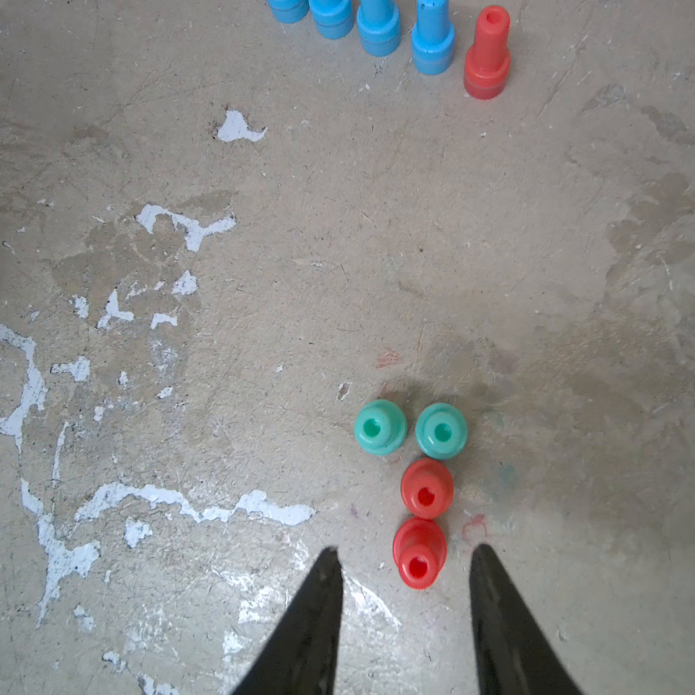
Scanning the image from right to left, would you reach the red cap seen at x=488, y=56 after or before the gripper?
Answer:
before
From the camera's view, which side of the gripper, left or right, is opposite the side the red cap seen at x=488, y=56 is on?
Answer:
left
